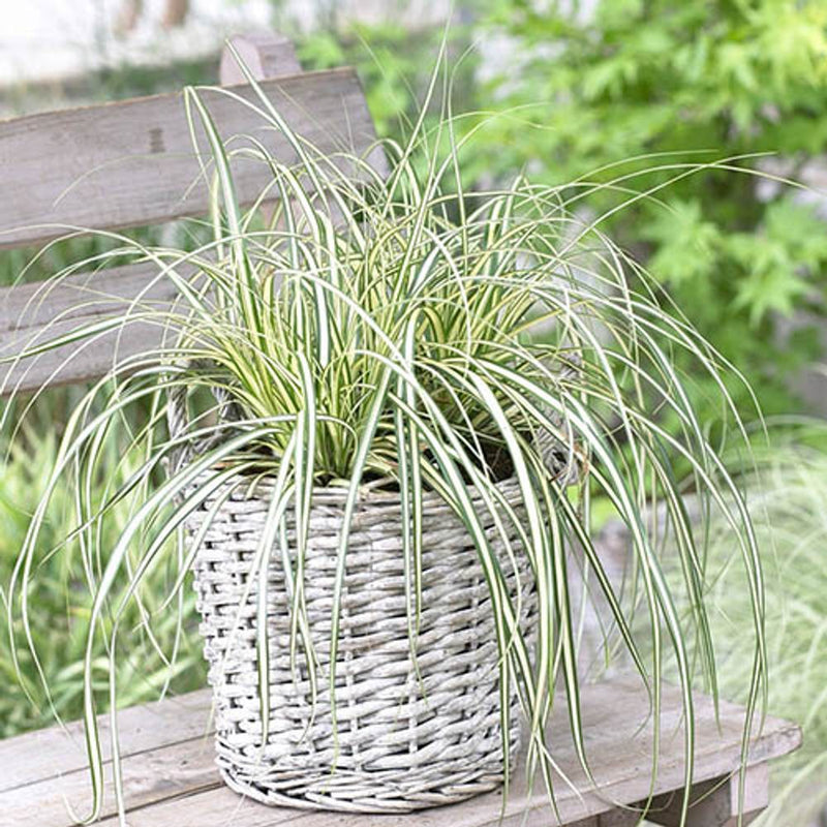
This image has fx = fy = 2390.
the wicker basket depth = 168 centimetres
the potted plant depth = 169 centimetres
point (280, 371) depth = 169 centimetres
